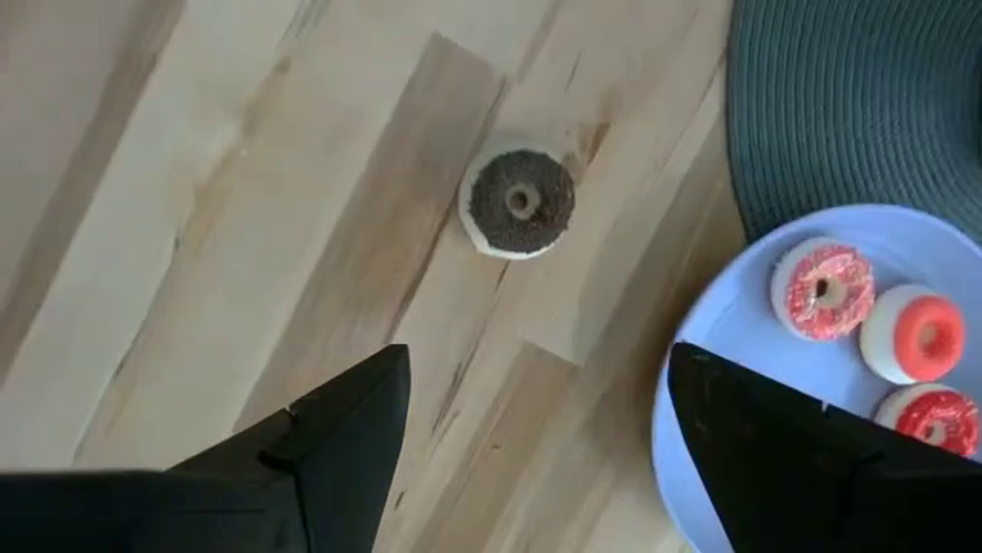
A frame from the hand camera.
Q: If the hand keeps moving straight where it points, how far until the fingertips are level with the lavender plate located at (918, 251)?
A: approximately 14.1 cm
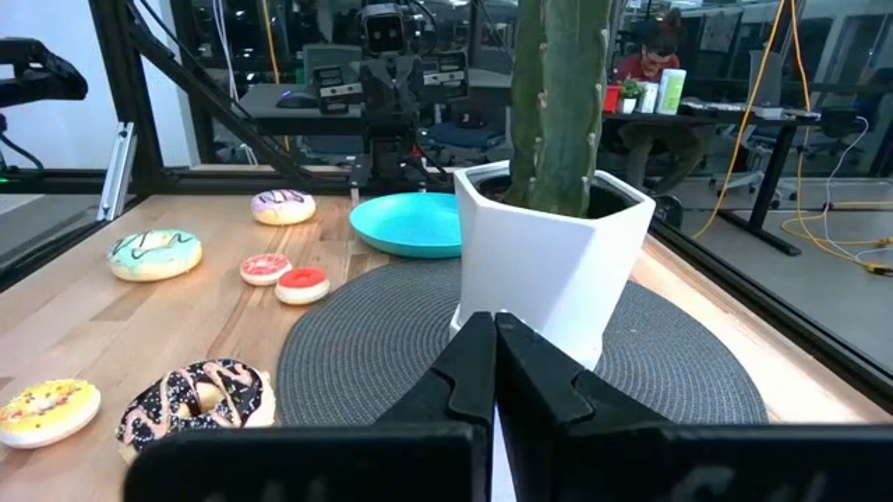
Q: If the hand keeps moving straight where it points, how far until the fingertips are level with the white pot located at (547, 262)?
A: approximately 17.8 cm
